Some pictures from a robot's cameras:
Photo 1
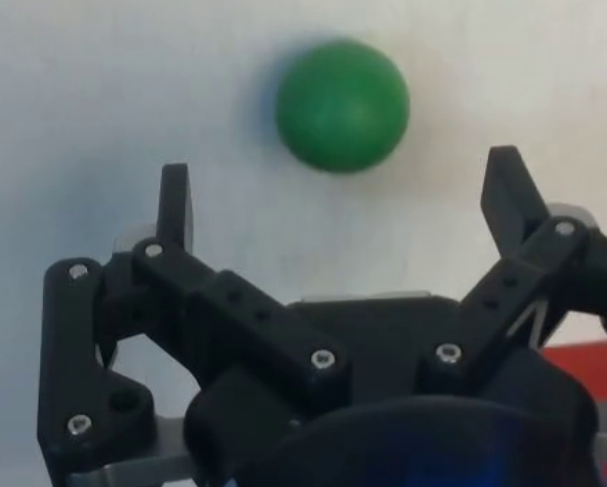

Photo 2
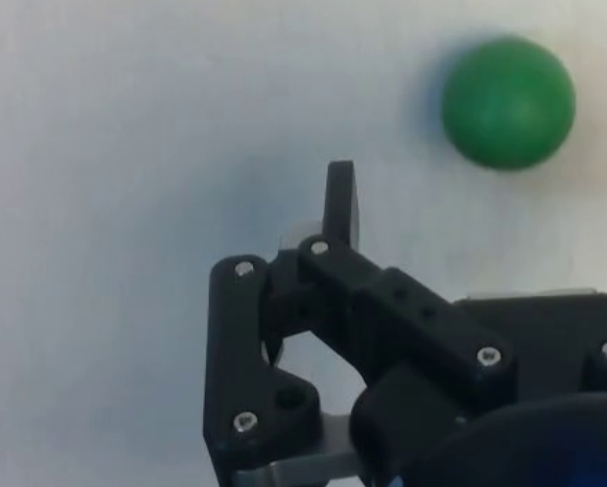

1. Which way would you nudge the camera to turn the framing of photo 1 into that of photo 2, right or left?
Left
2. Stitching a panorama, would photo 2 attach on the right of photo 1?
No
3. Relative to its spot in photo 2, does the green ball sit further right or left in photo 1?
Left
